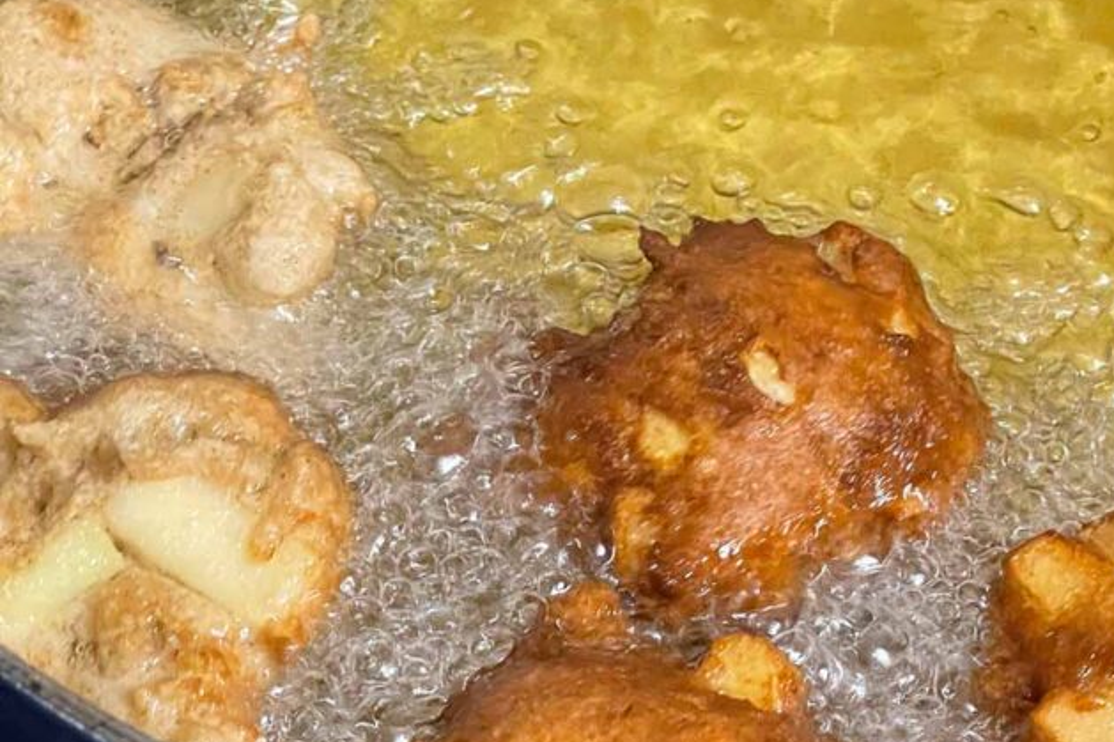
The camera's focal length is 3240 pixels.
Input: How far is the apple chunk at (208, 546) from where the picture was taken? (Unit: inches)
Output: 17.9 in
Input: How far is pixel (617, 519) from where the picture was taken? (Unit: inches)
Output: 18.2 in
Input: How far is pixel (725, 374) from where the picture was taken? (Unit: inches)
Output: 18.4 in
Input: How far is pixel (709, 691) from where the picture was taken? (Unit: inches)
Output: 17.1 in
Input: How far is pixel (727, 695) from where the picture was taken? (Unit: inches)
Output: 17.2 in
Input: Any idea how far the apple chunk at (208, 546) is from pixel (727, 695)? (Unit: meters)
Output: 0.077 m
